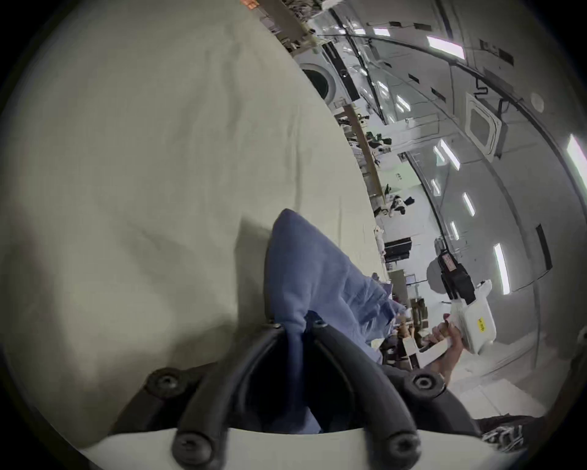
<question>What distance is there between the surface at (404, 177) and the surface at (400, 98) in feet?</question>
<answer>roughly 14.4 feet</answer>
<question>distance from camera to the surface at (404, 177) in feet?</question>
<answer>roughly 14.9 feet</answer>
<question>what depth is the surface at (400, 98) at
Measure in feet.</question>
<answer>roughly 16.7 feet</answer>
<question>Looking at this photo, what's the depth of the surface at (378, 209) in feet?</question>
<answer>roughly 13.5 feet</answer>
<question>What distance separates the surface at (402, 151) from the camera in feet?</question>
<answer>roughly 18.8 feet</answer>
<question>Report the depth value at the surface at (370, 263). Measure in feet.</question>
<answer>roughly 1.6 feet</answer>
